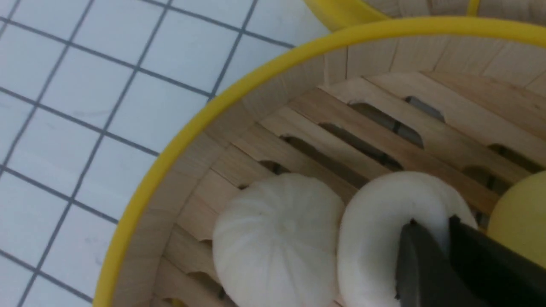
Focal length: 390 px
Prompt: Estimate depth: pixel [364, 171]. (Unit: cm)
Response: 16.7 cm.

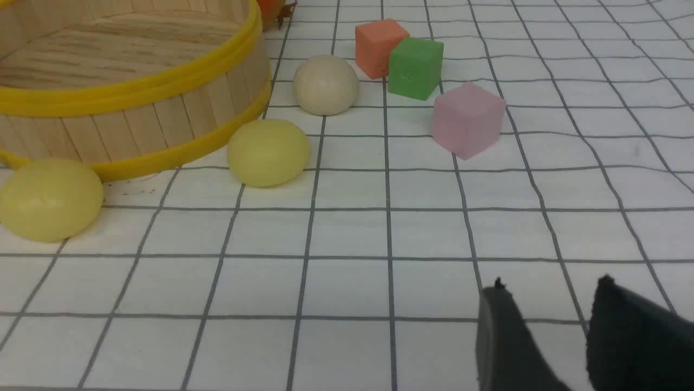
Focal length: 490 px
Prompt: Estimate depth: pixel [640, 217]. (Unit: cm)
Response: 30.1 cm.

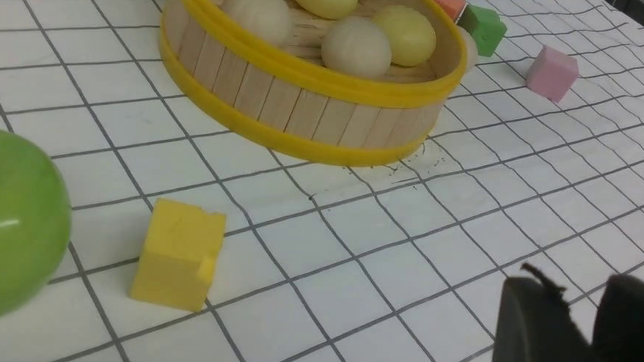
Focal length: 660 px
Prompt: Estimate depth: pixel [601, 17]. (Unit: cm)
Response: 88.3 cm.

